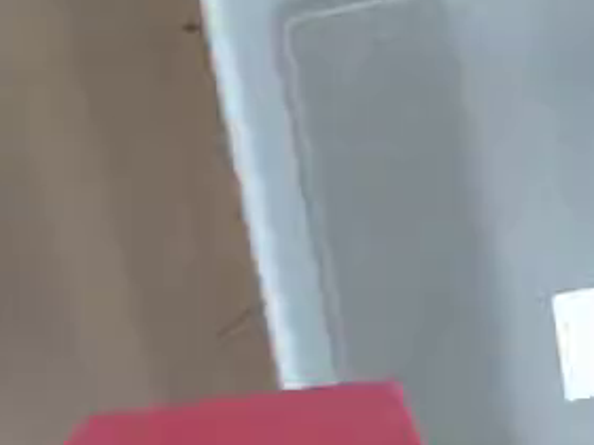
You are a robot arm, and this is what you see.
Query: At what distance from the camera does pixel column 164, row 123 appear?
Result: 32.9 centimeters
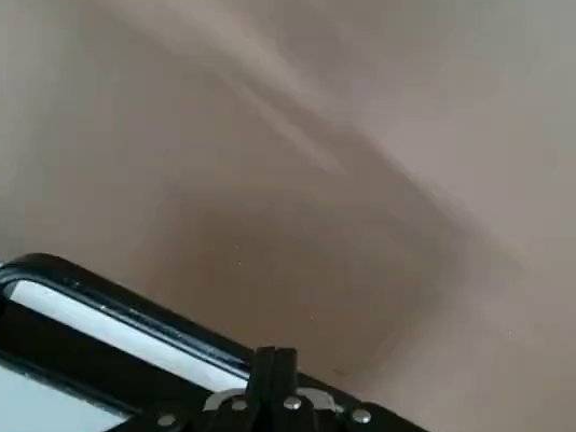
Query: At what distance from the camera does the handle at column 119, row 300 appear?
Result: 14.6 centimeters
